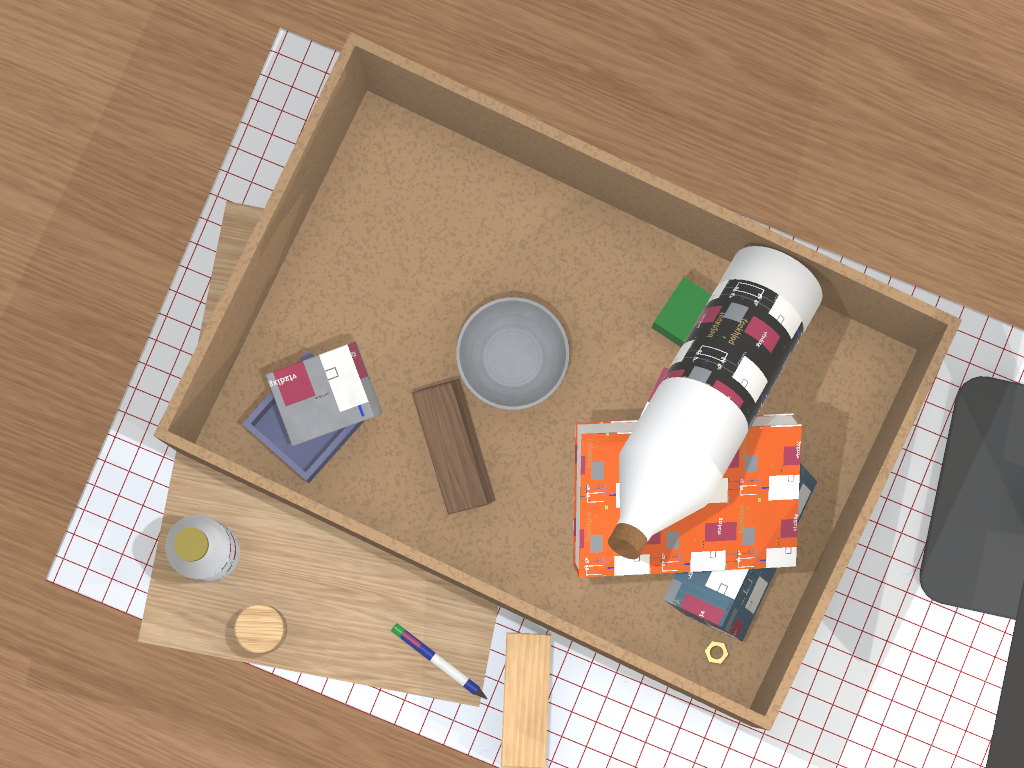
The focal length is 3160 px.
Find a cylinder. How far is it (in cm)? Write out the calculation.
Location: (260, 628)
Edge pixels: (235, 622), (286, 635)
Apparent span = √((286 - 235)² + (635 - 622)²) = 53 px
True span ≈ 4.9 cm
Distance = focal length × true span / apparent span = 3160 × 4.9 / 53 = 292.2 cm
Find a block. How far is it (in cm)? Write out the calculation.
Location: (525, 700)
Edge pixels: (504, 699), (547, 701)
Apparent span = √((547 - 504)² + (701 - 699)²) = 43 px
True span ≈ 4.0 cm
Distance = focal length × true span / apparent span = 3160 × 4.0 / 43 = 294.0 cm
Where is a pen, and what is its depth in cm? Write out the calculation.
Location: (437, 660)
Edge pixels: (394, 627), (487, 698)
Apparent span = √((487 - 394)² + (698 - 627)²) = 117 px
True span ≈ 11.0 cm
Distance = focal length × true span / apparent span = 3160 × 11.0 / 117 = 297.1 cm
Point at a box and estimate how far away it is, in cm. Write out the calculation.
Location: (324, 393)
Edge pixels: (279, 410), (369, 377)
Apparent span = √((369 - 279)² + (410 - 377)²) = 96 px
True span ≈ 9.1 cm
Distance = focal length × true span / apparent span = 3160 × 9.1 / 96 = 299.5 cm
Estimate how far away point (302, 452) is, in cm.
299.5
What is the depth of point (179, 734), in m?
3.582
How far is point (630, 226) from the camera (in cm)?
301.7
